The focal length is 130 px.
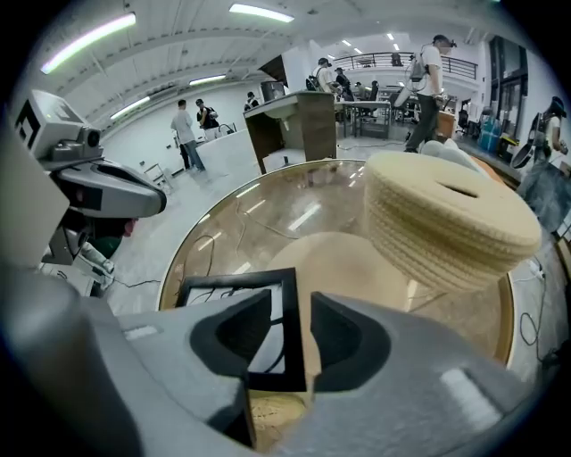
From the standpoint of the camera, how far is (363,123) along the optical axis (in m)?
2.454

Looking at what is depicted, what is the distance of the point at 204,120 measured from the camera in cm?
239.5

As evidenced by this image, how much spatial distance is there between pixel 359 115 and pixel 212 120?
3.433 meters

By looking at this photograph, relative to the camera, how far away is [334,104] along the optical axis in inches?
36.77

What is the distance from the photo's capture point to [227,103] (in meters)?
3.875

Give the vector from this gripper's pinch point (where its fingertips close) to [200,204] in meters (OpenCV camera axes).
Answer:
(-1.092, -0.287, 1.383)

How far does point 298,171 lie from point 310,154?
754 mm

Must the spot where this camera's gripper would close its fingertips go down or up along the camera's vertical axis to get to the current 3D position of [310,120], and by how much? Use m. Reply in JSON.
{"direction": "up", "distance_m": 0.832}

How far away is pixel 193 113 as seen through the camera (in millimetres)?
3352

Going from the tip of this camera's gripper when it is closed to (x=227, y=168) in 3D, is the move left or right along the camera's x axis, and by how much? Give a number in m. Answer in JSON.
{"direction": "left", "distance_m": 0.983}

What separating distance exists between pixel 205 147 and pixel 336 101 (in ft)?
10.107

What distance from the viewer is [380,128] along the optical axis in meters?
2.229

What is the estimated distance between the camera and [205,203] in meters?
1.483

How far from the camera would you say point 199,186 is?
2.048 m

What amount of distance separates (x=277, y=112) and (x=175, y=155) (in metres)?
4.688

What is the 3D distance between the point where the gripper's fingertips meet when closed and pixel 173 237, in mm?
1529

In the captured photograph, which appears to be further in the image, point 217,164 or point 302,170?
point 217,164

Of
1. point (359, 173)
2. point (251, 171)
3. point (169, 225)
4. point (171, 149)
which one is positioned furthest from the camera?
point (171, 149)

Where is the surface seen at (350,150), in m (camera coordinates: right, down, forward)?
(0.947, -1.139, 1.847)

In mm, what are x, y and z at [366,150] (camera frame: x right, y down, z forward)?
(1198, -1141, 1786)

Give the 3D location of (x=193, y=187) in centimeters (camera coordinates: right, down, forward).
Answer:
(-172.0, -64.2, 208.6)

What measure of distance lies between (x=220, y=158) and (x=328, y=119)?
1.697 m

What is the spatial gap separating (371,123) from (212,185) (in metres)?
3.471

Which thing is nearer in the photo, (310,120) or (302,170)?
(302,170)

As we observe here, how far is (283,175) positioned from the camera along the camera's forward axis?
40.1cm

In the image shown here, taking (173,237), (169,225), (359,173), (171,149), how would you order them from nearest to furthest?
(359,173), (173,237), (169,225), (171,149)

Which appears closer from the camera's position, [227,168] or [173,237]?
[173,237]
